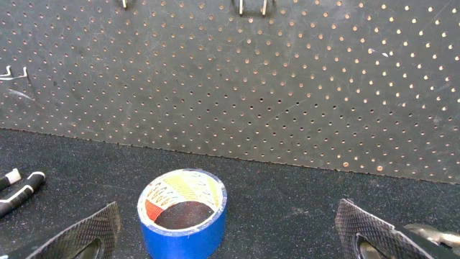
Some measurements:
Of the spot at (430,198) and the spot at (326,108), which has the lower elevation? spot at (430,198)
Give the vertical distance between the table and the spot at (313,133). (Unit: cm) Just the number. 6.0
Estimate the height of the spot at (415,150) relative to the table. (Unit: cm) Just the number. 5.2
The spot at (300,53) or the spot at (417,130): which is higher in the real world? spot at (300,53)
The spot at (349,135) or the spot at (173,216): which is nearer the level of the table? spot at (173,216)
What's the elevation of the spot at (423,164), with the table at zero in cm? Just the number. 3.0
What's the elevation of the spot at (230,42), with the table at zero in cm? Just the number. 17.7
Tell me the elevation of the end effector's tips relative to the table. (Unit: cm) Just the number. 15.7
